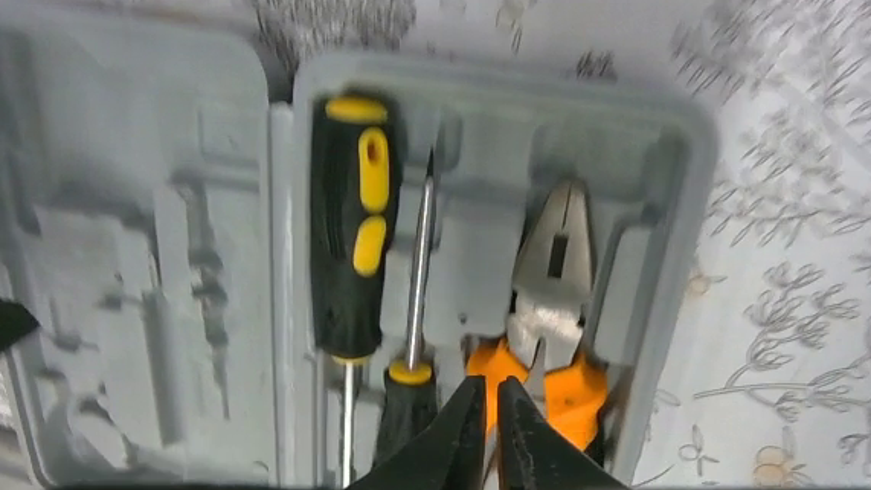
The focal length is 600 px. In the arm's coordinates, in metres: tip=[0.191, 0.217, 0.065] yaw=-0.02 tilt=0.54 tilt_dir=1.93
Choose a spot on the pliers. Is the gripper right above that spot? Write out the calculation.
Pliers: pixel (554, 263)
Spot straight below the gripper: (519, 328)
Error right in the image ≈ 0.010 m
Error up in the image ≈ 0.021 m
Image right, in the arm's axes = (cos(yaw), sin(yaw)) = (cos(-0.02), sin(-0.02)) = (1.000, -0.020)
Image up, in the arm's axes = (-sin(yaw), cos(yaw)) = (0.020, 1.000)
Move = error right × image right + error up × image up = 0.010 × (1.000, -0.020) + 0.021 × (0.020, 1.000) = (0.010, 0.021) m
New position = tip + move = (0.191, 0.217) + (0.010, 0.021) = (0.201, 0.238) m
Length of the move = √(0.010² + 0.021²) = 0.023 m
Lined up (within 0.02 m)? 0.023 ≥ 0.02, so no
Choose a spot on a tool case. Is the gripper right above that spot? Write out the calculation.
Tool case: pixel (157, 133)
Spot straight below the gripper: (519, 328)
Error right in the image ≈ -0.134 m
Error up in the image ≈ 0.054 m
Image right, in the arm's axes = (cos(yaw), sin(yaw)) = (cos(-0.02), sin(-0.02)) = (1.000, -0.020)
Image up, in the arm's axes = (-sin(yaw), cos(yaw)) = (0.020, 1.000)
Move = error right × image right + error up × image up = -0.134 × (1.000, -0.020) + 0.054 × (0.020, 1.000) = (-0.133, 0.057) m
New position = tip + move = (0.191, 0.217) + (-0.133, 0.057) = (0.058, 0.274) m
Length of the move = √((-0.133)² + 0.057²) = 0.145 m
Lined up (within 0.02 m)? 0.145 ≥ 0.02, so no
